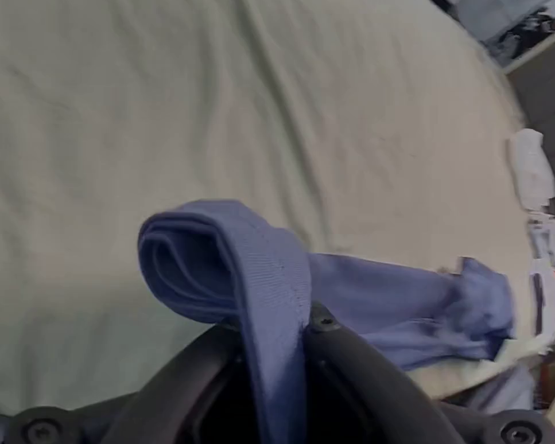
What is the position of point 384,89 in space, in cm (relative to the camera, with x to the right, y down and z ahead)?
(18.9, -22.6, 51.4)

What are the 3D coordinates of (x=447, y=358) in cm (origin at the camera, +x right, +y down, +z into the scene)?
(24.3, 21.0, 41.5)

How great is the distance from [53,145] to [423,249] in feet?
1.550

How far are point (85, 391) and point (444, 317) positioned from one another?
1.364 feet

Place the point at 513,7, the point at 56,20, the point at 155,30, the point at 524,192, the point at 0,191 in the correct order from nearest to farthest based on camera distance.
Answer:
the point at 0,191 < the point at 56,20 < the point at 155,30 < the point at 524,192 < the point at 513,7

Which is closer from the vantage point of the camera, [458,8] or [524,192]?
[524,192]

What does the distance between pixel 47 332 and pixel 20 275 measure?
0.153 feet

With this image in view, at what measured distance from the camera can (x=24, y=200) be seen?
0.684 feet

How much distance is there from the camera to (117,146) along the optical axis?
0.260m

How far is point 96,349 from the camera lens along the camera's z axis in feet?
0.713

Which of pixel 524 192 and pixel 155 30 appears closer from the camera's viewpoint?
pixel 155 30

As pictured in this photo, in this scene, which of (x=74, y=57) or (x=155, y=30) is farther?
(x=155, y=30)

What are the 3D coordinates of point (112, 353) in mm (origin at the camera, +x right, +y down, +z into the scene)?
(-126, 107, 223)

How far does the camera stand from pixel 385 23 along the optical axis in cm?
60.9

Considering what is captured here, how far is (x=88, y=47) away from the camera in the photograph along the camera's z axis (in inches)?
10.21

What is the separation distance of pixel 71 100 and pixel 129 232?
0.439 ft

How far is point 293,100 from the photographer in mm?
386

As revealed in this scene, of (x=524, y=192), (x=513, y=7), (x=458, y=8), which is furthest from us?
(x=458, y=8)

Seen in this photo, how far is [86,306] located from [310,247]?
22.0 centimetres

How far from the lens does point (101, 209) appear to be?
243 mm

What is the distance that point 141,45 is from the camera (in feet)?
0.957

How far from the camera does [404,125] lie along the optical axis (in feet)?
1.682

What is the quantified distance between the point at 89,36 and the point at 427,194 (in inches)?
20.57
